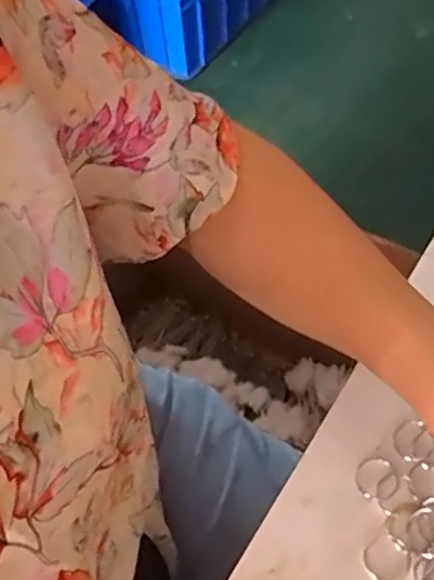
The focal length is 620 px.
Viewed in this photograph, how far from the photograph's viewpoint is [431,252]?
451 millimetres

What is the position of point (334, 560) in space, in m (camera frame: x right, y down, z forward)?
(0.064, 0.146, 0.338)

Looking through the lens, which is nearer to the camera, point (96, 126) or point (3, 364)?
point (3, 364)

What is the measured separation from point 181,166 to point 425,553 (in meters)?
0.244

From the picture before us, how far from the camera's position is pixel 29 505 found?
0.232 m

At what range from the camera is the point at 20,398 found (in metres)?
0.229

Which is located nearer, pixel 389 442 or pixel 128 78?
pixel 128 78

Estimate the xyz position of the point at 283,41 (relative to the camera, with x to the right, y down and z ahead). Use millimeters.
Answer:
(202, -757, 1888)

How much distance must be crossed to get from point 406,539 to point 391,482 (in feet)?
0.101

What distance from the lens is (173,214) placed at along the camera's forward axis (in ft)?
1.107

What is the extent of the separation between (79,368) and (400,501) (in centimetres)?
20.5

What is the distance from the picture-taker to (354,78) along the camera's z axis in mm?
1840

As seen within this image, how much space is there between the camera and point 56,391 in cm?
24.3

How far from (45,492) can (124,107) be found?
6.80 inches

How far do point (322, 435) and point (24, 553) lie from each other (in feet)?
0.649

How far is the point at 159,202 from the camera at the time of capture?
0.332 m

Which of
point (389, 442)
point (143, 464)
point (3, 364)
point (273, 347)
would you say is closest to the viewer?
point (3, 364)

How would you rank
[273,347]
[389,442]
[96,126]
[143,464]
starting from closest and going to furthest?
[96,126] < [143,464] < [389,442] < [273,347]

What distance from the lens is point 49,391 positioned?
0.240 metres

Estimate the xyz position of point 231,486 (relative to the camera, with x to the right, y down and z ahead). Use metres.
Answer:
(0.011, 0.137, 0.439)

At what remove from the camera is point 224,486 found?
441mm

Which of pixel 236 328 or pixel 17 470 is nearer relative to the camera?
pixel 17 470

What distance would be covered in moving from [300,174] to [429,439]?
174mm
